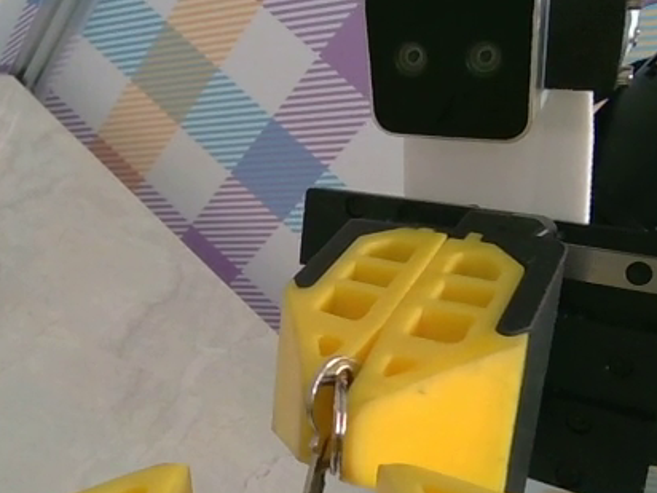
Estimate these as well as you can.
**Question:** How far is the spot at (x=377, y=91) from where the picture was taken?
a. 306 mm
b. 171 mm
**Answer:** b.

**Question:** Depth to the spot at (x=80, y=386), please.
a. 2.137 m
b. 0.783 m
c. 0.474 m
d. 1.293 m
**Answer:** c.

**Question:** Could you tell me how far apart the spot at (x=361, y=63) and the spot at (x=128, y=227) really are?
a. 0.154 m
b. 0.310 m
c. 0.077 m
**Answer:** b.

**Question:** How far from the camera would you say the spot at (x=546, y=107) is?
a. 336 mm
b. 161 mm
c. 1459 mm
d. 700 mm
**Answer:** b.

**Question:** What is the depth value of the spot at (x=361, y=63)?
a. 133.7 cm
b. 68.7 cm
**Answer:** b.

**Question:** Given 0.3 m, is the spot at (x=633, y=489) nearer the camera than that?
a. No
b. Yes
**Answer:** b.

